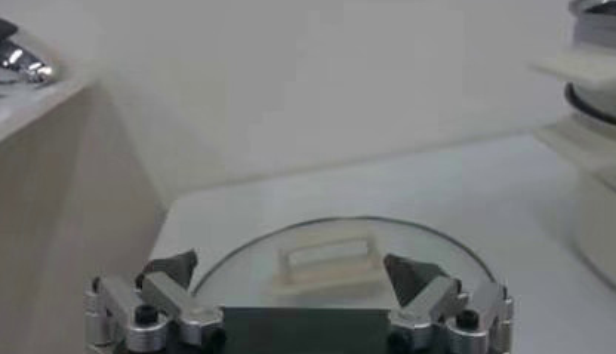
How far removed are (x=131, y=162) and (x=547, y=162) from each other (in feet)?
1.867

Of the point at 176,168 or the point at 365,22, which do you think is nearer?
the point at 365,22

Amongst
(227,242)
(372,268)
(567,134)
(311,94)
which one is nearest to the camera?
(567,134)

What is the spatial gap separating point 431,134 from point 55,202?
577 millimetres

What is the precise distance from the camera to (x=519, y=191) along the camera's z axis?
57.9cm

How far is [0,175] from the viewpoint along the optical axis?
2.310 feet

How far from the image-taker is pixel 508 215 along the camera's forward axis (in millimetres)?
539

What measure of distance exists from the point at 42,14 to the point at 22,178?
9.84 inches

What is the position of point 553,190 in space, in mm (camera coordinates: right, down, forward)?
(274, 14, 567)

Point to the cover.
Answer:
(342, 265)

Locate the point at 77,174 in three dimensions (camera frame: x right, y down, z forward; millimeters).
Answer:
(-347, -4, 712)

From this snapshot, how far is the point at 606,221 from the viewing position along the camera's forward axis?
15.80 inches

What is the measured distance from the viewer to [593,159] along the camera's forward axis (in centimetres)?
35.2

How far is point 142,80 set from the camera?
0.666 m

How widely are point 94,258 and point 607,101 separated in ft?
2.345

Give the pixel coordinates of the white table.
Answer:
(510, 185)

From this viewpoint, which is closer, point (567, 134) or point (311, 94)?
point (567, 134)

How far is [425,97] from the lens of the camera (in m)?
0.700

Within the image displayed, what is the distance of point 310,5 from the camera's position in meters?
0.641
